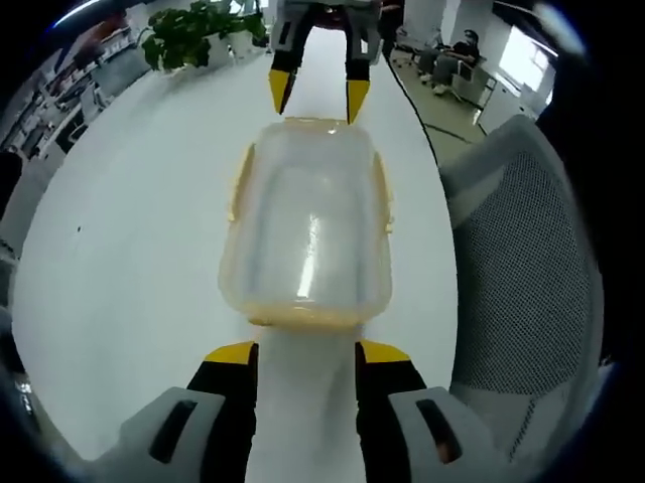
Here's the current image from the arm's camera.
Prompt: please estimate depth for pixel (455, 100)
No need to be exact. Say it as you would aloud.
Response: Two thousand eighty-nine millimetres

Prompt: Which is closer to where the photo was taken from, pixel (454, 145) or pixel (359, 282)?
Response: Pixel (359, 282)

Prompt: Pick the nearer of pixel (252, 81) and pixel (232, 166).
Response: Pixel (232, 166)

Prompt: What's the straight distance from pixel (177, 162) over to pixel (455, 100)? No need to be exact. Say it as you would aloud.
Response: Three thousand four hundred seventy-five millimetres

